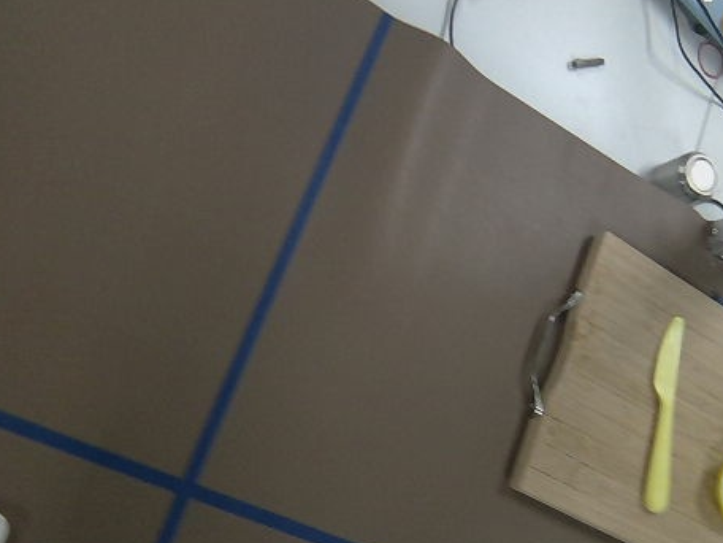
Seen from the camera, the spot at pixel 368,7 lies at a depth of 61.1 cm.
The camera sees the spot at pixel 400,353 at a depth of 57.9 cm.
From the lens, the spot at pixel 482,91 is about 63.8 cm away.
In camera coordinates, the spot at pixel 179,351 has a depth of 52.5 cm.
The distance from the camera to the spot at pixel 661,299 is 65.4 cm.
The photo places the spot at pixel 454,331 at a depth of 59.7 cm.
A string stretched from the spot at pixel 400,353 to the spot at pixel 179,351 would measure 16.6 cm.
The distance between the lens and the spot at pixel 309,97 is 58.4 cm.
